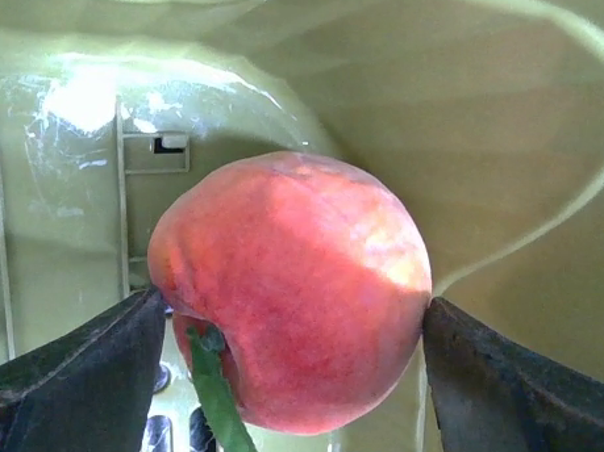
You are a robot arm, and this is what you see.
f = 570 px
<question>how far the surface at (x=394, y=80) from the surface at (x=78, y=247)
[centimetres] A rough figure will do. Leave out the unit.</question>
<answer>10</answer>
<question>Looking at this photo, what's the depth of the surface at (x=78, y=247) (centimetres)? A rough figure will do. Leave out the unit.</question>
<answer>16</answer>
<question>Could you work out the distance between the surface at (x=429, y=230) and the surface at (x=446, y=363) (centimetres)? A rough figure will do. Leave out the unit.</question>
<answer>5</answer>
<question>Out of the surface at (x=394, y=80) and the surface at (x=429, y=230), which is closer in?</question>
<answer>surface at (x=394, y=80)</answer>
